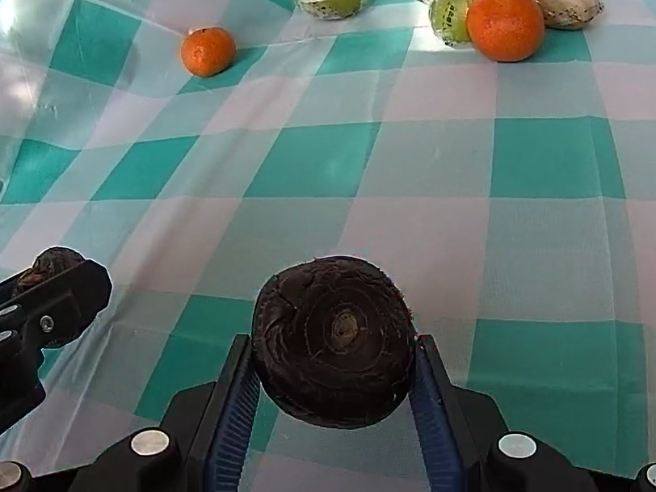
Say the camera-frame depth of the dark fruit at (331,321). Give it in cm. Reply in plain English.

11.2 centimeters.

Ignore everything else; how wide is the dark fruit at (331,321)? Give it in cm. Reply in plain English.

3.7 centimeters or so.

